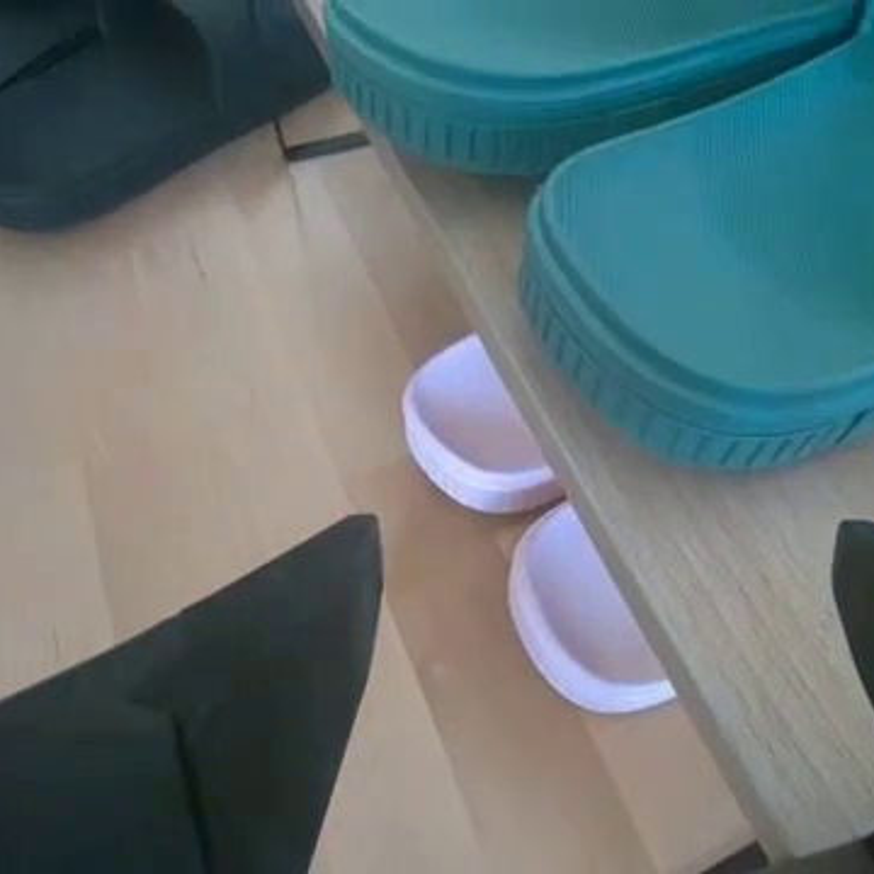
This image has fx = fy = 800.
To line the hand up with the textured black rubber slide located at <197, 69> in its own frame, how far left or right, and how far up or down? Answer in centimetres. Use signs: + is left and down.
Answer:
+18.9, -9.3
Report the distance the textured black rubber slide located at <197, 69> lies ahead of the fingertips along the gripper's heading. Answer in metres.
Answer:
0.358
